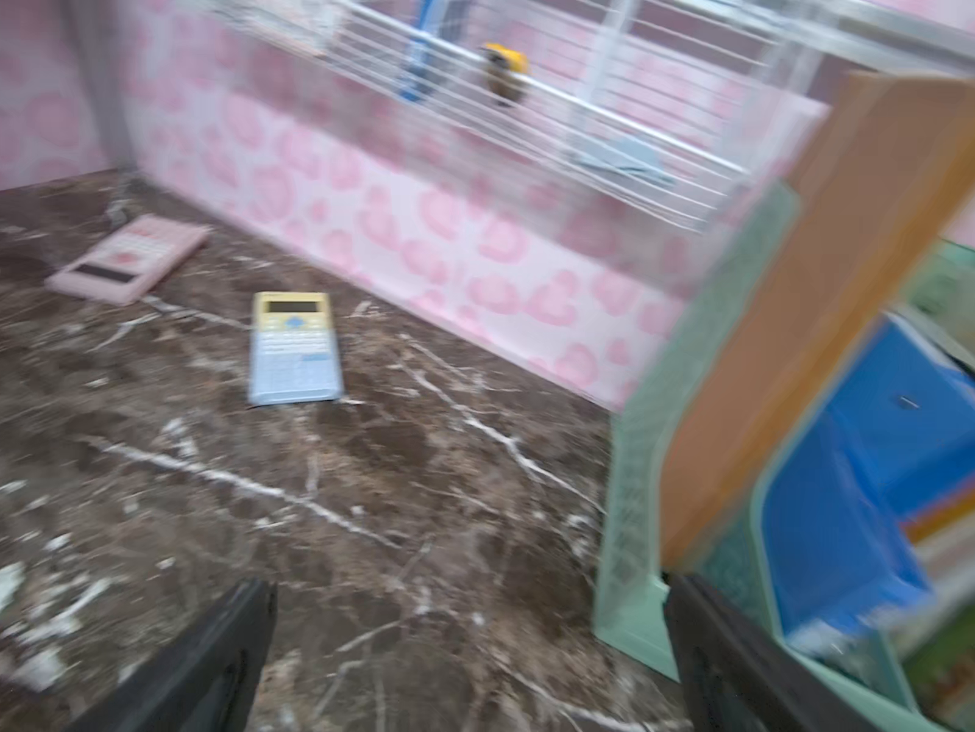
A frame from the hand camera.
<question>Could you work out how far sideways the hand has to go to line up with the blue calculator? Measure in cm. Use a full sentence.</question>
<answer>I need to move sideways to line up with the blue calculator, and the move is 17.3 centimetres left.</answer>
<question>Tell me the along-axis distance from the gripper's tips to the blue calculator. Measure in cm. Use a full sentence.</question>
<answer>Along the gripper's pointing direction, the blue calculator lies ahead of the fingertips by 30.6 centimetres.</answer>
